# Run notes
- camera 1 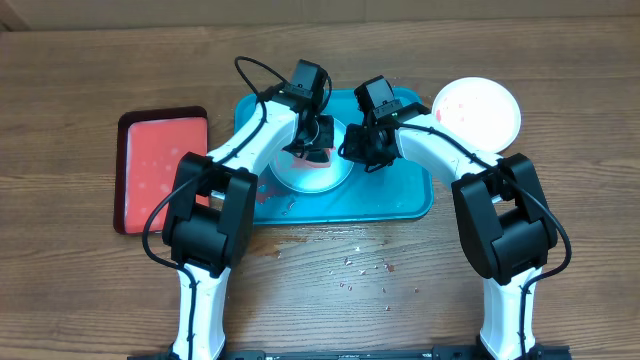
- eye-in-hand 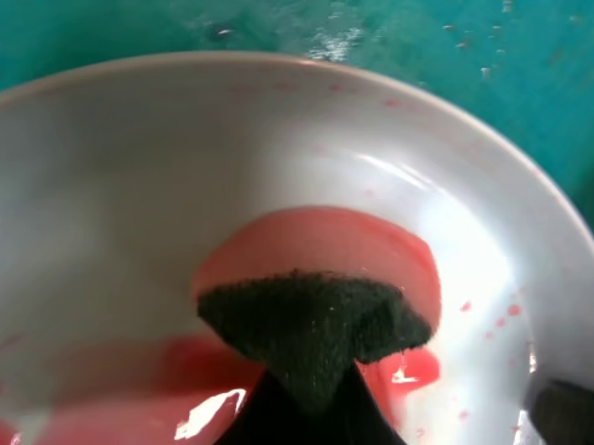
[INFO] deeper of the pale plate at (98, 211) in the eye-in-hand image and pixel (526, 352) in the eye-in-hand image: Pixel (526, 352) in the eye-in-hand image
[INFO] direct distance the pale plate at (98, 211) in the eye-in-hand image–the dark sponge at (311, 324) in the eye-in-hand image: 5.1 centimeters
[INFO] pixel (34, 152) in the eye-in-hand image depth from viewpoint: 7.9 centimeters
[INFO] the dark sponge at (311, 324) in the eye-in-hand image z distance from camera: 7.8 centimeters
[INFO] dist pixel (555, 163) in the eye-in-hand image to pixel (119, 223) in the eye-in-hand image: 10.5 centimeters
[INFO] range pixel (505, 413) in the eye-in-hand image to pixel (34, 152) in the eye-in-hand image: 13.3 centimeters
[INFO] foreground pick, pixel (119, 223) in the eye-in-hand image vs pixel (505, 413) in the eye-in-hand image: Pixel (119, 223) in the eye-in-hand image
